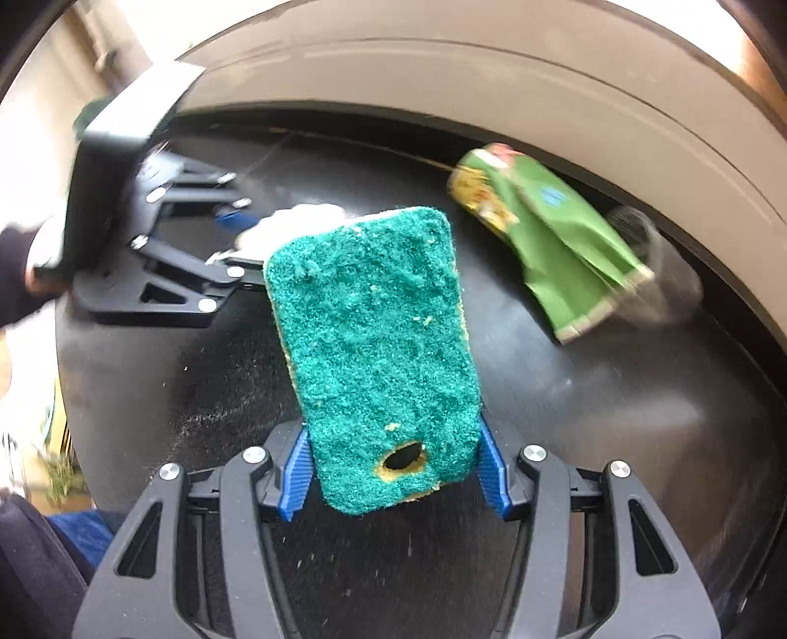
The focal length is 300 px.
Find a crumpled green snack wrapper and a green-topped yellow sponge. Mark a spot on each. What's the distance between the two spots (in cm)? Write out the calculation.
Crumpled green snack wrapper: pixel (546, 246), depth ≈ 15.2 cm
Green-topped yellow sponge: pixel (374, 344), depth ≈ 9.3 cm
Difference in the image plane ≈ 10.4 cm
Depth difference = 15.2 - 9.3 = 5.9 cm
Distance = √(difference in the image plane² + depth difference²) = √(10.4² + 5.9²) = 12.0 cm
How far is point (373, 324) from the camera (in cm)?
9.3
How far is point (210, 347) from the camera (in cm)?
19.4
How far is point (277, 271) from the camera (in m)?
0.086
